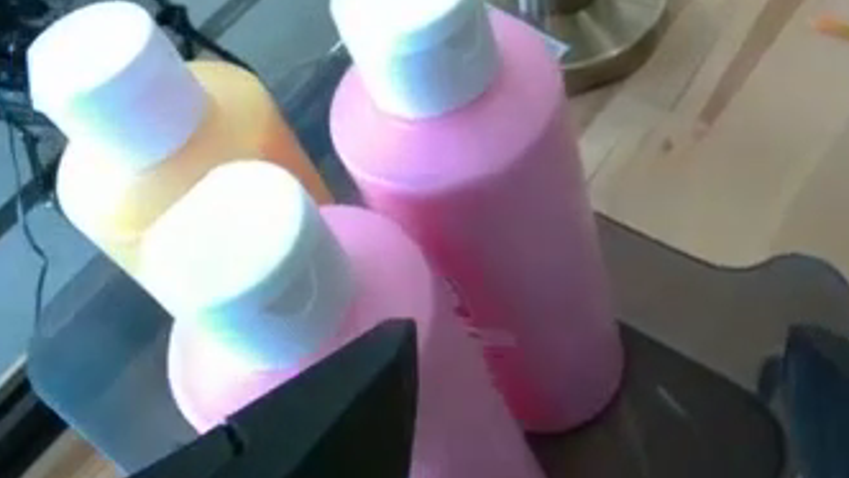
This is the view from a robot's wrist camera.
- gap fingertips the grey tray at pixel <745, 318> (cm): 18.0
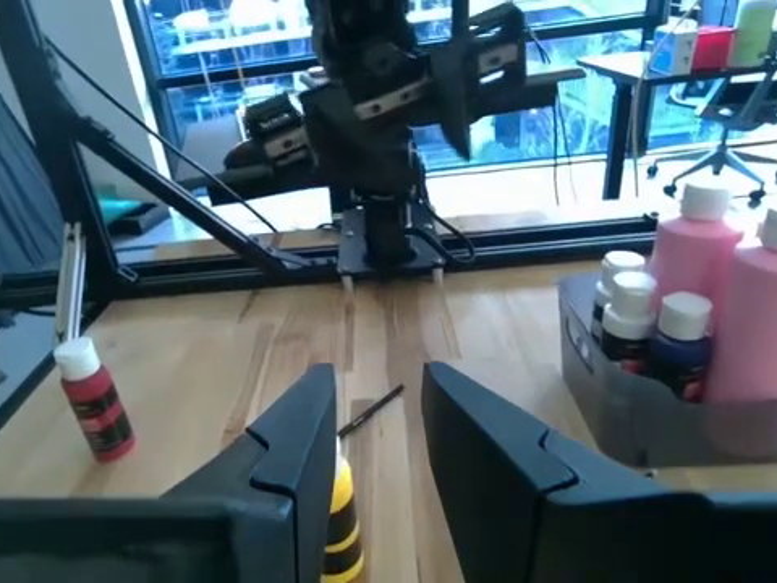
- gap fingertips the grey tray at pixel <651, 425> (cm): 29.2
